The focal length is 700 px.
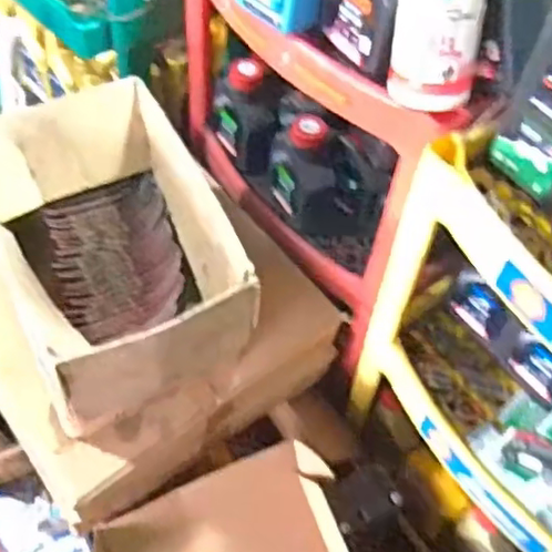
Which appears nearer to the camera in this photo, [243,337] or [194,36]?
[243,337]

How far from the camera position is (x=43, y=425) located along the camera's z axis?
93.0 centimetres

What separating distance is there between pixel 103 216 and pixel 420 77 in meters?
0.50

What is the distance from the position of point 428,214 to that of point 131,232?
1.482ft

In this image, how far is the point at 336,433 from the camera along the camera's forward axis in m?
1.28

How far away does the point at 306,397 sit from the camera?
4.251ft

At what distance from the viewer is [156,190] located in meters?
1.01

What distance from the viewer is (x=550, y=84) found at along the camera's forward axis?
67.8 centimetres

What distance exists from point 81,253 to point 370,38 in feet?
1.65

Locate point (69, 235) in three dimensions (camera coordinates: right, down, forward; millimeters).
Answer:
(-310, -62, 1027)

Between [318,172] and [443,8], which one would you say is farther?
[318,172]

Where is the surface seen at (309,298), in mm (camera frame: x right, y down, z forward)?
(53, 34, 1130)

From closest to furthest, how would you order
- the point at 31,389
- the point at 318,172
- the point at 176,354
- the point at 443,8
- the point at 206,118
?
the point at 443,8 < the point at 176,354 < the point at 31,389 < the point at 318,172 < the point at 206,118

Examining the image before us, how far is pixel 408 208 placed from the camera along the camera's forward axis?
32.72 inches

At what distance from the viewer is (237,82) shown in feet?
3.75

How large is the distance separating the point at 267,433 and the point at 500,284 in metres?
0.64

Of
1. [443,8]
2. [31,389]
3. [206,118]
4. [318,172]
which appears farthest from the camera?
[206,118]

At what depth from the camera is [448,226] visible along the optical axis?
760 millimetres

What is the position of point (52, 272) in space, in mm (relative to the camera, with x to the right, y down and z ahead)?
(-310, -7, 951)

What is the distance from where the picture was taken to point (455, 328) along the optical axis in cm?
108.2

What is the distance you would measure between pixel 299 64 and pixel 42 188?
390 mm

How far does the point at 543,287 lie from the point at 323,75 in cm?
36.9

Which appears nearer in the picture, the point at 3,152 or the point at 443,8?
the point at 443,8
